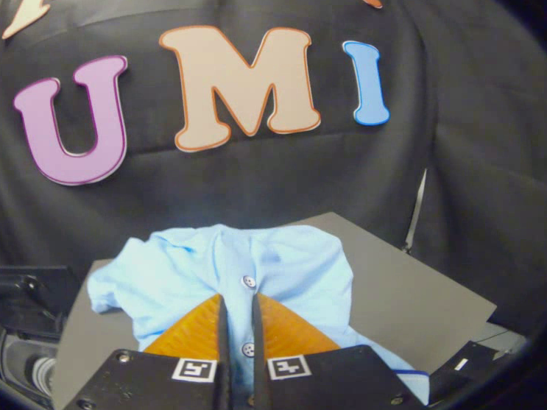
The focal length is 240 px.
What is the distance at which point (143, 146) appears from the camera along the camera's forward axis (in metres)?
0.416

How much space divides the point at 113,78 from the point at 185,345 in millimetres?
501

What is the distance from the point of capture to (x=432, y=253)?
2.843ft

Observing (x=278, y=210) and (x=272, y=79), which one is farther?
(x=278, y=210)

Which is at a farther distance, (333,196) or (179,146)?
(333,196)

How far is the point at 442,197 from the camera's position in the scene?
801 mm

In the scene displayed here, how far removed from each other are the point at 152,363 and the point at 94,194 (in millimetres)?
511

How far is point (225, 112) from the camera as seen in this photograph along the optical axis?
1.435 ft

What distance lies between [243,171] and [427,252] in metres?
0.895

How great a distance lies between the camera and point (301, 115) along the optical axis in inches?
20.01

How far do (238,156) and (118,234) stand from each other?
34.4cm

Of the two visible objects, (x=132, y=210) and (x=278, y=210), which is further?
(x=278, y=210)

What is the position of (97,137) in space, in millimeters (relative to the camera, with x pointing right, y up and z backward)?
(-348, 156, -371)

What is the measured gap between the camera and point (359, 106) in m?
0.568

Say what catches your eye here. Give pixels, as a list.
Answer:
- light-blue buttoned cotton shirt (222, 269)

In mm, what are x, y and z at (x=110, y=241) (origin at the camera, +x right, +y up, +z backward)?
(-378, -102, -467)

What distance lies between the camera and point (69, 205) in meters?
0.402

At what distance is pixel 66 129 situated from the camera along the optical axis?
337mm
